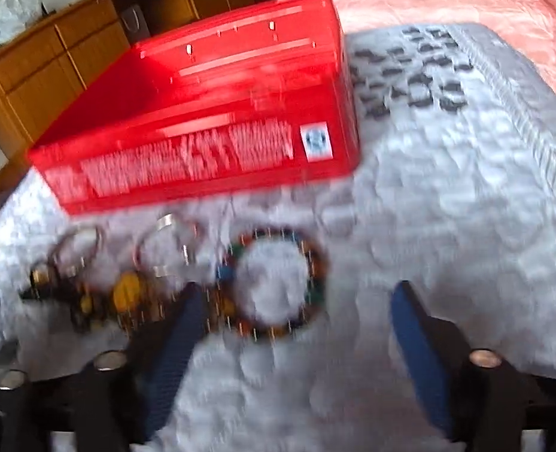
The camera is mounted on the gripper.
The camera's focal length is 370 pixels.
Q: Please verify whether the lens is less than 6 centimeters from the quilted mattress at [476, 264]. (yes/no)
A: No
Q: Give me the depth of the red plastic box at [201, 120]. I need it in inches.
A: About 7.9 inches from the camera.
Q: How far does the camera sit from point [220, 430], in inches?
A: 5.4 inches from the camera.
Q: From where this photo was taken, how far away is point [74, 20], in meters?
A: Close to 1.363 meters.
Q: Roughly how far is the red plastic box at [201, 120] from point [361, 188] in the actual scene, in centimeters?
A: roughly 10.1 centimeters
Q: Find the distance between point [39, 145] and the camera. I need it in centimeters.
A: Somewhere near 25.3 centimeters.
